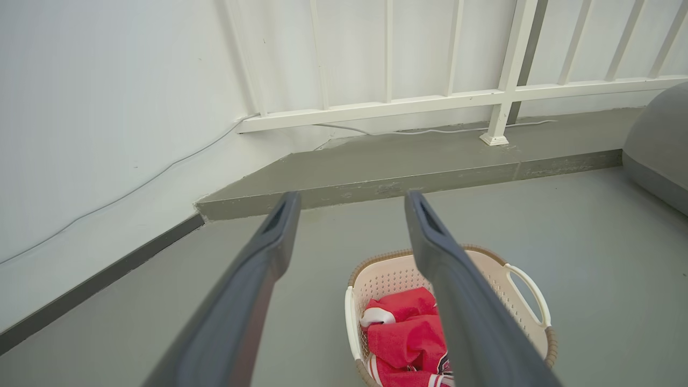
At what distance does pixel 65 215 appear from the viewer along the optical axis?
0.56 meters

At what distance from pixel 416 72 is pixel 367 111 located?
0.36 metres

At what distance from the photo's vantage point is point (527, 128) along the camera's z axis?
1017 mm

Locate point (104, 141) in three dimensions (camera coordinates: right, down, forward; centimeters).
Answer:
(-54.4, -10.0, 57.2)

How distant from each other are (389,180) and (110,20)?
2.516 ft

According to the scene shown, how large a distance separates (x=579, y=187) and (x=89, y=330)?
4.545 ft

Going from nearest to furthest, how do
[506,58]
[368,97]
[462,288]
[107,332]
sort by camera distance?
[462,288]
[107,332]
[506,58]
[368,97]

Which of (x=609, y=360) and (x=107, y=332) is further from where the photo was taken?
(x=107, y=332)

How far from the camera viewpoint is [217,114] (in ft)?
2.46

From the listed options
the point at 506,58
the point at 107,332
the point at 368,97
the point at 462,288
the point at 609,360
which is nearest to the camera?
the point at 462,288

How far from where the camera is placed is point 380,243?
27.58 inches

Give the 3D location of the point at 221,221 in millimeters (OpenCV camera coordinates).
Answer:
(-394, 118, 839)

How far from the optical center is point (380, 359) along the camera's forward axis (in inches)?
15.96

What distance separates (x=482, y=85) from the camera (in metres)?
1.07

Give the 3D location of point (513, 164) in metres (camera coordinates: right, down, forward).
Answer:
(0.539, -0.065, 0.832)

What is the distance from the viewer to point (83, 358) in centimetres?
51.4

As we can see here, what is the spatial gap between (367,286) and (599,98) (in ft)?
4.42

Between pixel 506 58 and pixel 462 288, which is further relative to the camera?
pixel 506 58

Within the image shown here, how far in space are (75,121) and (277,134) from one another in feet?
1.76

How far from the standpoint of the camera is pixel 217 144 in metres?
0.78

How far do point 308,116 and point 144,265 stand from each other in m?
0.64

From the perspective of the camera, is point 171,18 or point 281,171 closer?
point 171,18

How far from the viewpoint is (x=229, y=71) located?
2.413 feet
